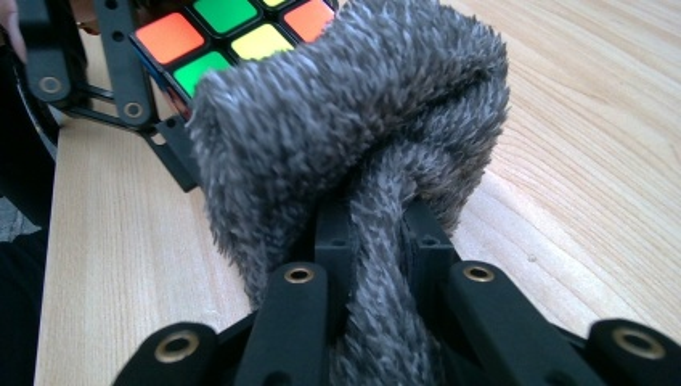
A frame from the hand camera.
**Kindly provide the distance between the grey fluffy cloth @ (354, 121) and pixel (444, 243). No need to be exact.**
3 cm

**how far is pixel (490, 108) from pixel (598, 94) in real life
No need to be exact.**
21 cm

**is pixel (490, 108) behind pixel (103, 116) depth-wise
True or false?**
false

**What's the camera depth reading for the grey fluffy cloth @ (354, 121)? No need to be exact.**
8 cm

**So which is further, pixel (444, 243) or pixel (588, 250)?**
pixel (588, 250)

**In this picture, how far from the camera is pixel (598, 94)? No need to be exact.**
24 cm

